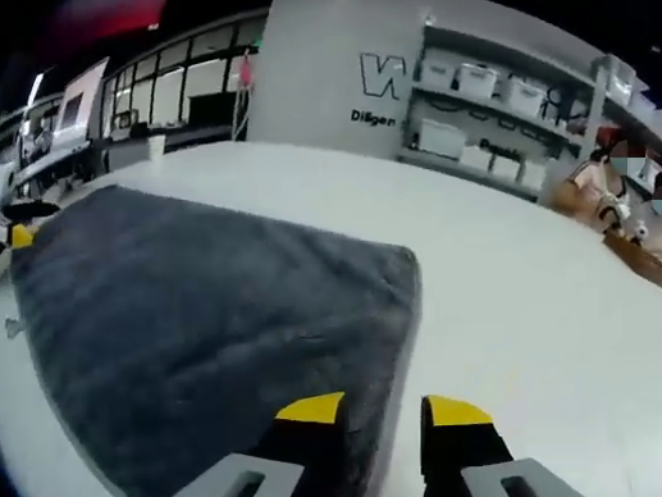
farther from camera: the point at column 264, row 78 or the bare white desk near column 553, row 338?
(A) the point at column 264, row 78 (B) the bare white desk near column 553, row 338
A
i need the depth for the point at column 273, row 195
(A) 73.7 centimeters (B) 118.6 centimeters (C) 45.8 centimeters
C
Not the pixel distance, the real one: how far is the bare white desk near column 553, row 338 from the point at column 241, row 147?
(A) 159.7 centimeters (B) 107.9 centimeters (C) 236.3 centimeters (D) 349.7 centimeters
B
